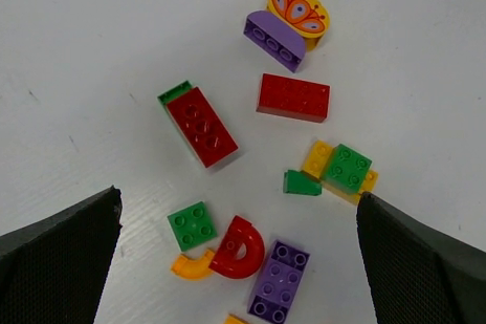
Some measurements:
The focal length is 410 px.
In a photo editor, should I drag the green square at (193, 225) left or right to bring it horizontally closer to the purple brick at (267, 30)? right
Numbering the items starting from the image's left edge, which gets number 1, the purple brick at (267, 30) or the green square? the green square
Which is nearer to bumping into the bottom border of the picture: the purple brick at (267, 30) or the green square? the green square
